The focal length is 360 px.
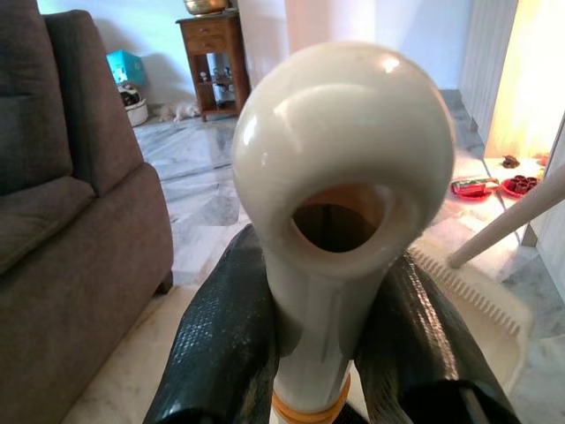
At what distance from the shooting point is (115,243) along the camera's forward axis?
0.871 metres

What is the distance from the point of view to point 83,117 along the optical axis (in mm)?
819

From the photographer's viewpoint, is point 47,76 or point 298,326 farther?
point 47,76

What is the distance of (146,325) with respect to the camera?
1.115m

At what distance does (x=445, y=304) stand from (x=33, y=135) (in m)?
0.922

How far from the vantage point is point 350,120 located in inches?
2.26

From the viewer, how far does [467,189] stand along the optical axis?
4.898 ft

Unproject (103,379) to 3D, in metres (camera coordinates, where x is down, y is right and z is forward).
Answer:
(0.454, -0.493, 0.963)

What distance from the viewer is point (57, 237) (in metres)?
0.777

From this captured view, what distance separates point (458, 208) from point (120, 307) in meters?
1.263

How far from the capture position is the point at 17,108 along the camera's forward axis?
75.4cm

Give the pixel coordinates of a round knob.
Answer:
(340, 168)

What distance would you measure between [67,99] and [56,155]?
5.02 inches

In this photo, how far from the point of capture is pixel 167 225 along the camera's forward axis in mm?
1096

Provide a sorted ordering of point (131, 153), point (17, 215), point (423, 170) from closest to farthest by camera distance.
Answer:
1. point (423, 170)
2. point (17, 215)
3. point (131, 153)

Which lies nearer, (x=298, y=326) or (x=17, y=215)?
(x=298, y=326)

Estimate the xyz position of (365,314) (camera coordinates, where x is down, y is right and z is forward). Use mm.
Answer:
(19, 15, 66)

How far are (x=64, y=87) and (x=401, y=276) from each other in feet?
3.071
